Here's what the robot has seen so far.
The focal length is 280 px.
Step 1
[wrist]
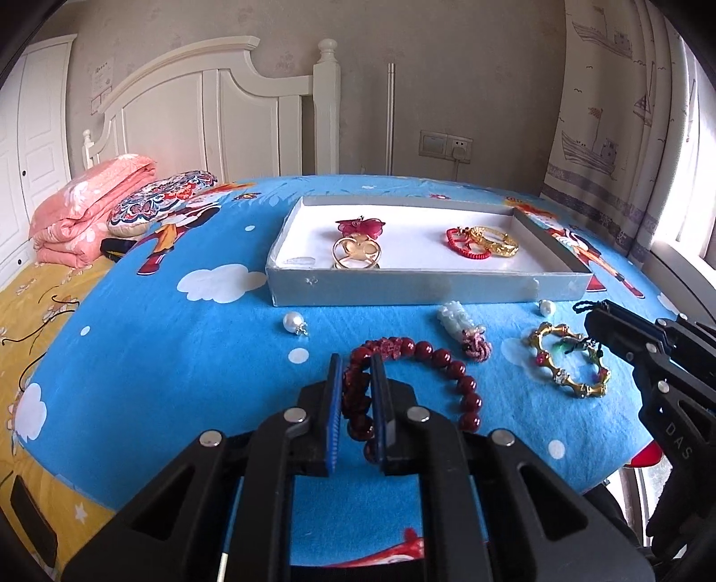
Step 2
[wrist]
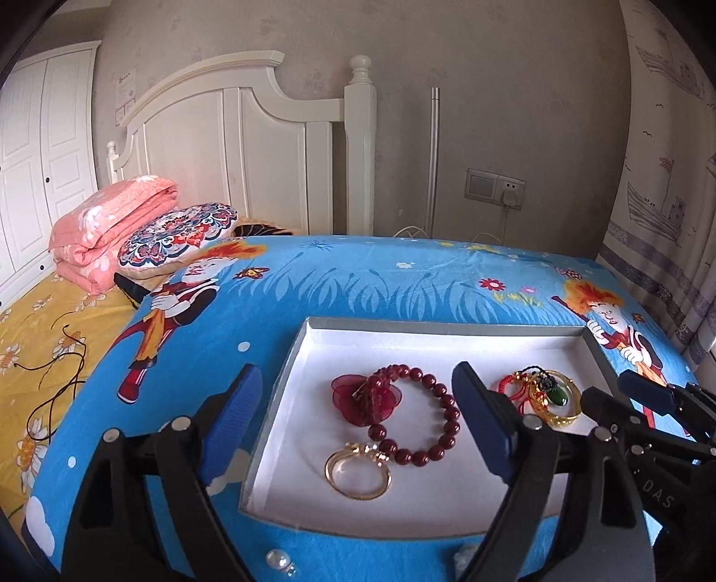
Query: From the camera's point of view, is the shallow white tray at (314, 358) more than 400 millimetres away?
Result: no
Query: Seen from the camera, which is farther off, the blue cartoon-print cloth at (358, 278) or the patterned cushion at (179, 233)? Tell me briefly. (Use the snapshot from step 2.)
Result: Farther: the patterned cushion
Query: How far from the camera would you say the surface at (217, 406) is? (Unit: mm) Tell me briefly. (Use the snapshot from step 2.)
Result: About 78 millimetres.
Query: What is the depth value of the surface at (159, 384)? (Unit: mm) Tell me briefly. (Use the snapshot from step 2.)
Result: It's about 201 millimetres away.
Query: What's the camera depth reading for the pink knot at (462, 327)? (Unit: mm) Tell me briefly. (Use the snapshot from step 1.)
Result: The depth is 169 millimetres.
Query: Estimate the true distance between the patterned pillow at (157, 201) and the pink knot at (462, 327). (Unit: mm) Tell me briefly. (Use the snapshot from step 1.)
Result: Somewhere around 732 millimetres.
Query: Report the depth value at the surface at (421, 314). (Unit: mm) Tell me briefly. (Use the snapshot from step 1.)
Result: The depth is 196 millimetres.
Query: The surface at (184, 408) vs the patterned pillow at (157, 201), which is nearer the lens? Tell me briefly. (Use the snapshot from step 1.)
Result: The surface at (184, 408) is in front.
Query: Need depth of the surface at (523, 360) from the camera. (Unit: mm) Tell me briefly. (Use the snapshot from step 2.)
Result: Around 223 millimetres.
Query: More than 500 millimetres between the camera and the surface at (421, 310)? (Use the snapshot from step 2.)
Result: no
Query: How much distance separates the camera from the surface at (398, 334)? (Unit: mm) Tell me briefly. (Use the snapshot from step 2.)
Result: 237 millimetres from the camera.
